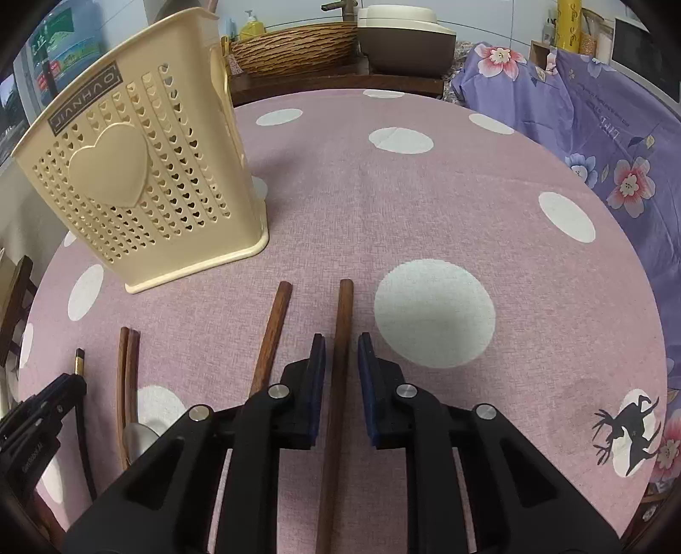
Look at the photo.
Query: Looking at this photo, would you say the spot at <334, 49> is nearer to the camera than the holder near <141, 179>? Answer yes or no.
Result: No
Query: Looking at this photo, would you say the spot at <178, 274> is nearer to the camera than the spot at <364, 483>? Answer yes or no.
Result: No
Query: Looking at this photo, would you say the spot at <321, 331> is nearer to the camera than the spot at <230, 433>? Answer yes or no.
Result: No
